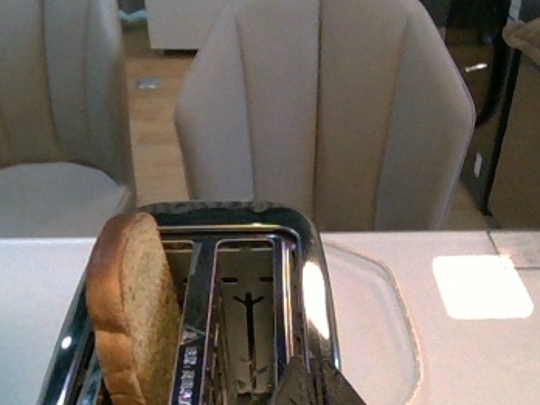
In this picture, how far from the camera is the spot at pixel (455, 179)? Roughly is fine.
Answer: about 1.06 m
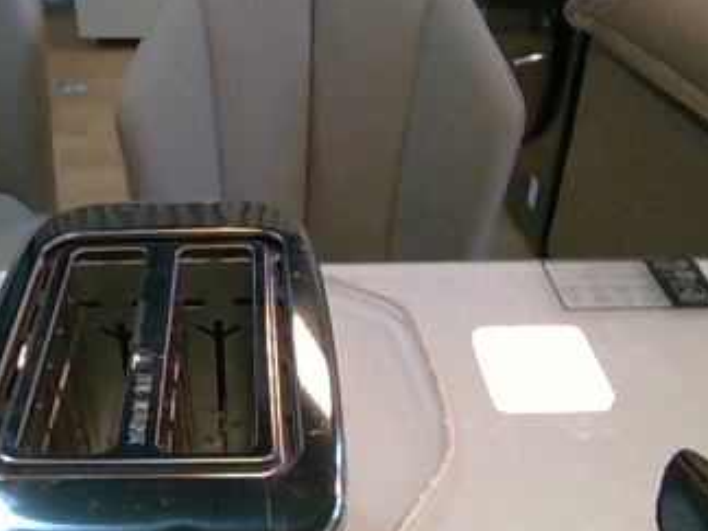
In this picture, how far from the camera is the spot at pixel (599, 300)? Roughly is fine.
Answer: about 0.76 m
